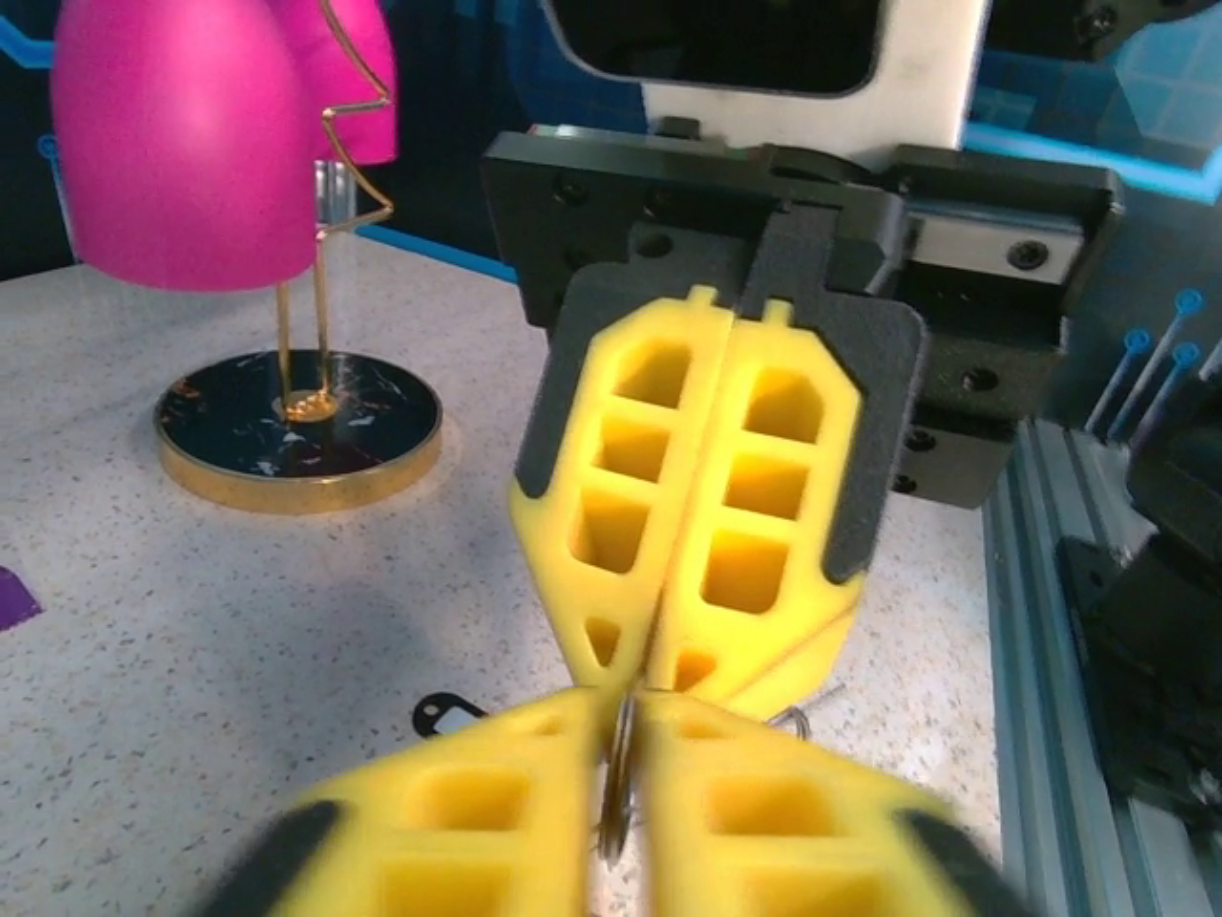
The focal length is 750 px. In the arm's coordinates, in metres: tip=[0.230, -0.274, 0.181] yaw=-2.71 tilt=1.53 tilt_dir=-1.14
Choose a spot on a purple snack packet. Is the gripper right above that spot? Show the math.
Purple snack packet: at (20, 606)
Going straight down, the gripper lands at: (620, 730)
Gap right in the picture ≈ -0.219 m
Gap up in the picture ≈ 0.158 m
Picture right, in the arm's axes = (cos(yaw), sin(yaw)) = (cos(-2.71), sin(-2.71)) = (-0.908, -0.418)
Picture up, in the arm's axes = (-sin(yaw), cos(yaw)) = (0.418, -0.908)
Move = gap right · picture right + gap up · picture up = -0.219 · (-0.908, -0.418) + 0.158 · (0.418, -0.908) = (0.265, -0.052) m
New position = tip + move = (0.230, -0.274) + (0.265, -0.052) = (0.495, -0.326) m
Length of the move = √(0.265² + (-0.052)²) = 0.270 m
Lined up (within 0.02 m)? 0.270 ≥ 0.02, so no
